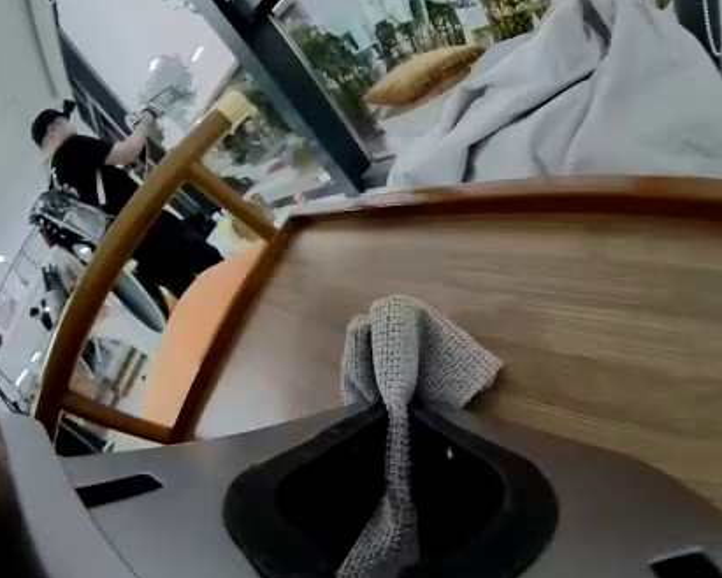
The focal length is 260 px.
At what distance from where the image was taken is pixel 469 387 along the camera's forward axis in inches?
4.13

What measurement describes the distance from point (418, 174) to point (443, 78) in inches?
41.03

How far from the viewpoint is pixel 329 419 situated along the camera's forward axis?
0.09m

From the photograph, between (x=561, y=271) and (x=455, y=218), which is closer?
(x=561, y=271)

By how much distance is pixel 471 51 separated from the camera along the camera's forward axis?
3.141 feet

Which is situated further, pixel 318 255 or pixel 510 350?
pixel 318 255

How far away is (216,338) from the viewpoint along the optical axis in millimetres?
237

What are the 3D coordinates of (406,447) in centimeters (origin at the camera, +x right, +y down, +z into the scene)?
(1.6, 6.2, 9.4)

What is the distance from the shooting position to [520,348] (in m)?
0.09

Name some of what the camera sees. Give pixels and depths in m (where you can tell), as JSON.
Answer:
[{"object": "grey cloth", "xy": [403, 366], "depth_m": 0.106}, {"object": "wooden worktop", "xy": [684, 327]}]

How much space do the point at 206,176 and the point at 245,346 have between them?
0.15 m

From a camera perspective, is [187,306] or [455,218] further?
[187,306]

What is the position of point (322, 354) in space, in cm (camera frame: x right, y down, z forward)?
(-2.3, 3.9, 15.9)

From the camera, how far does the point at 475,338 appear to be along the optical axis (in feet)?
0.35

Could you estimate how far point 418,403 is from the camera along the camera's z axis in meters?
0.10

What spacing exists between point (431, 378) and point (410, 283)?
5.4cm

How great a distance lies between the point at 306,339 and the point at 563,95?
1.293 ft

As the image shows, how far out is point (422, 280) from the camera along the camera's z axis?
5.45 inches
